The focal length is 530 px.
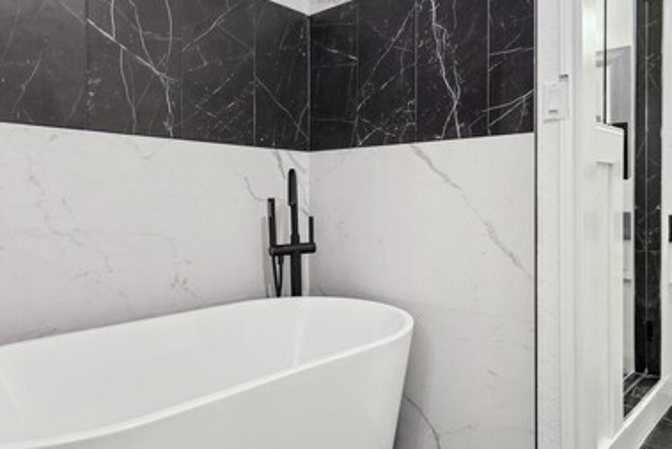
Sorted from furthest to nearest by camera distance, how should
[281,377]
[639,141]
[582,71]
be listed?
[639,141] → [582,71] → [281,377]

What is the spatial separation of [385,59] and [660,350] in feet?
6.11

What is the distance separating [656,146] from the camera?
2418 mm

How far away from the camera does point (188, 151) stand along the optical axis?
2.04 meters

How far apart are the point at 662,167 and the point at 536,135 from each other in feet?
4.00

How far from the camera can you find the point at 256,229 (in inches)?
89.6

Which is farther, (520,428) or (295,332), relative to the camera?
(295,332)

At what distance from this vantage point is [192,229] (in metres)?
2.06

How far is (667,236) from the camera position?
8.02 feet

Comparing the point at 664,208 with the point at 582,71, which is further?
the point at 664,208

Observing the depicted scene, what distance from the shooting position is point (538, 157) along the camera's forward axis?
5.31 ft

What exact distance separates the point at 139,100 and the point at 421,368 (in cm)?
140

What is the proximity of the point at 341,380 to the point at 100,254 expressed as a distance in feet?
3.10

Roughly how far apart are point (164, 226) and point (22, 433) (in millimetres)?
745

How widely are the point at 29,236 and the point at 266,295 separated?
0.93 meters

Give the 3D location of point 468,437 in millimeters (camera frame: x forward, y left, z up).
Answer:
(1868, -476, -749)

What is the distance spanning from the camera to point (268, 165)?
2.29 m

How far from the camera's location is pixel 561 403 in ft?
5.21

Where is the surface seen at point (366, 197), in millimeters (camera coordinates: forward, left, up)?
(2188, -132, 112)

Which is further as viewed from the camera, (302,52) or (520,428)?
(302,52)

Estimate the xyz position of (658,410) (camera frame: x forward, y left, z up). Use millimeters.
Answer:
(2286, -1457, -838)

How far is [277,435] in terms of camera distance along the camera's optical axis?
129 cm

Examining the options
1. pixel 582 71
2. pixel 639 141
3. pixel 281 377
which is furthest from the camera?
pixel 639 141
